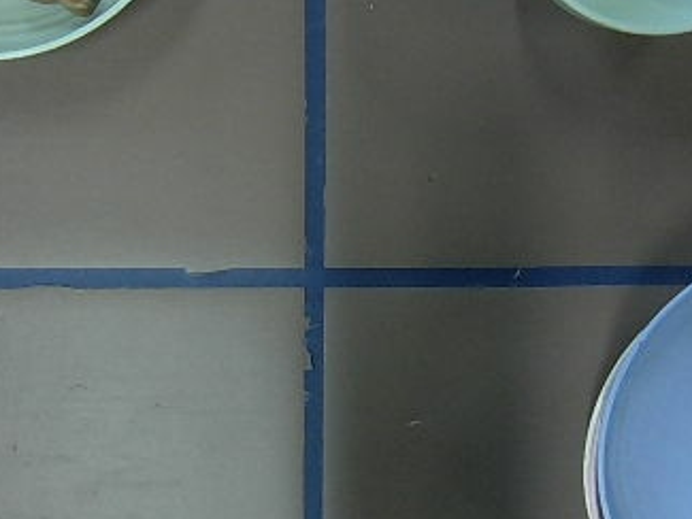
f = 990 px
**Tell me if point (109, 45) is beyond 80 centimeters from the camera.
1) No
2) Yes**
1) No

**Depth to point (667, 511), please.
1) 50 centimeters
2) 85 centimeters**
1) 50 centimeters

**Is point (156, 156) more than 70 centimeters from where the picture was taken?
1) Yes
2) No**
2) No

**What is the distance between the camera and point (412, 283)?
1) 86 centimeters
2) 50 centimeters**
2) 50 centimeters

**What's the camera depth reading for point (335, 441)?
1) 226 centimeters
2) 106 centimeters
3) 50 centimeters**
3) 50 centimeters

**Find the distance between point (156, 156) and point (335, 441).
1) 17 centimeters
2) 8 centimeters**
1) 17 centimeters

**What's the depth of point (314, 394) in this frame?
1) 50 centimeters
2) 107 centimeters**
1) 50 centimeters

